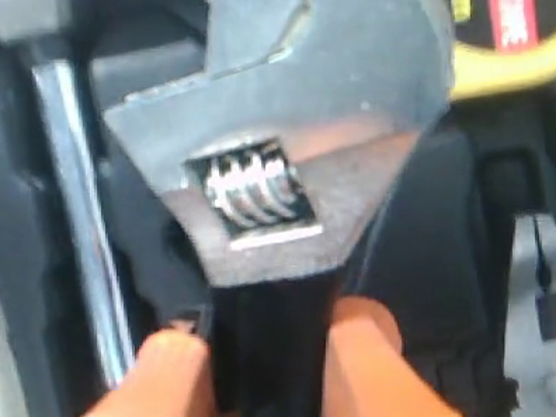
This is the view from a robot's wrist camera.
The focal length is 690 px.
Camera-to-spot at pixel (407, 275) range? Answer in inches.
6.5 in.

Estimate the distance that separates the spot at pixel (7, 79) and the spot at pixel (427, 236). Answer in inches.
4.3 in.

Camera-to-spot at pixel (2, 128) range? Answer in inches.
6.7 in.

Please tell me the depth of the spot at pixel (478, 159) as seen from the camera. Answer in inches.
6.4 in.

